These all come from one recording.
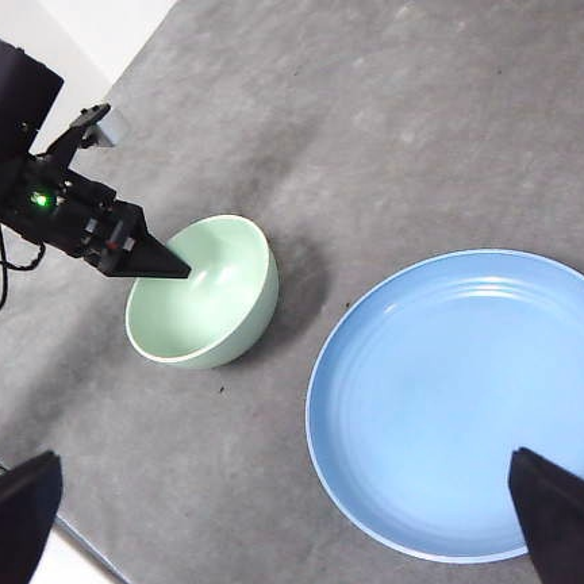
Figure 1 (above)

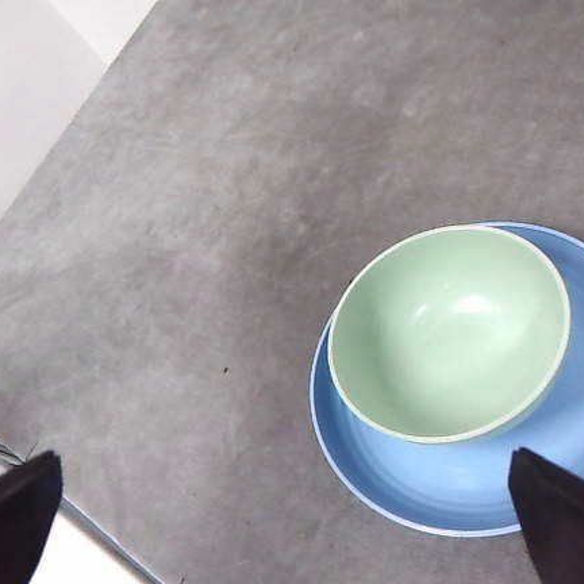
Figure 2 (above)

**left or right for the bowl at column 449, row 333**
right

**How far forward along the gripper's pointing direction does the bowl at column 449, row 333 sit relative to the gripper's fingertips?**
0.263 m

